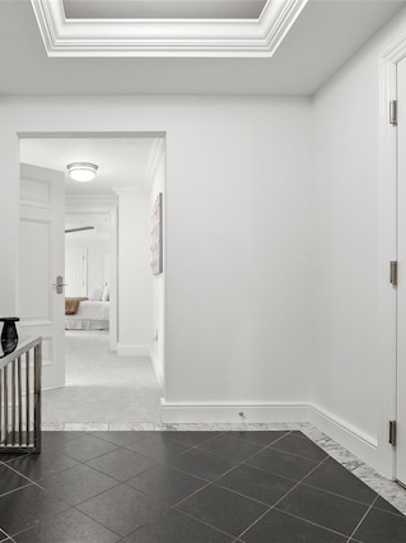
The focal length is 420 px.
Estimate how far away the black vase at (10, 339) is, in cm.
231.4
